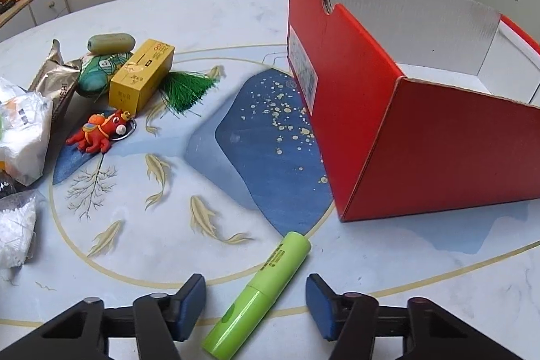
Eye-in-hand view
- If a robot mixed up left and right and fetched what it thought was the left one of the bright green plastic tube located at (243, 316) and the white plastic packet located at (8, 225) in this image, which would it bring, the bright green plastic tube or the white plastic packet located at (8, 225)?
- the bright green plastic tube
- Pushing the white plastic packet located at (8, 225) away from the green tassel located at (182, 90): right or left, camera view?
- left
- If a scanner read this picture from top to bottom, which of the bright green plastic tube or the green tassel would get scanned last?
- the bright green plastic tube
